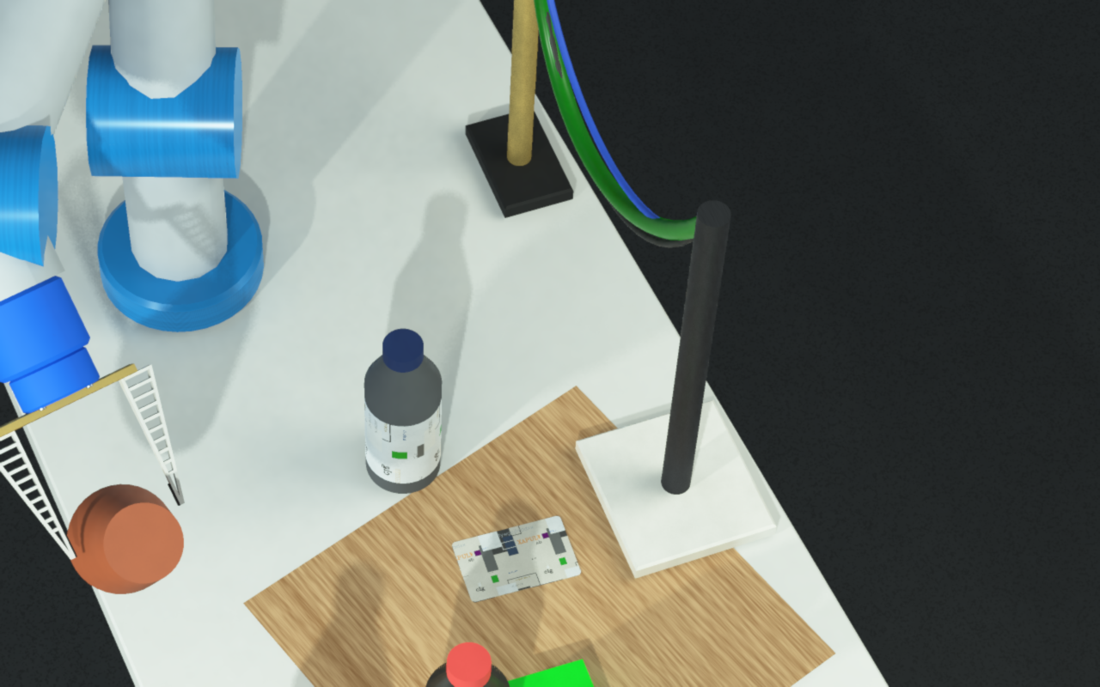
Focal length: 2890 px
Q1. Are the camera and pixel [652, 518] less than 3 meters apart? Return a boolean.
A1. True

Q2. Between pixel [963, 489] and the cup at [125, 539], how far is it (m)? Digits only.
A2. 1.44

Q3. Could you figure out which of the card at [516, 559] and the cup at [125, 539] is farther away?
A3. card

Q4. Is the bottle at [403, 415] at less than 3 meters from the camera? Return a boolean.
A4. True

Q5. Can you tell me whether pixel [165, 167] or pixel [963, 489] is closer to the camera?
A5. pixel [165, 167]

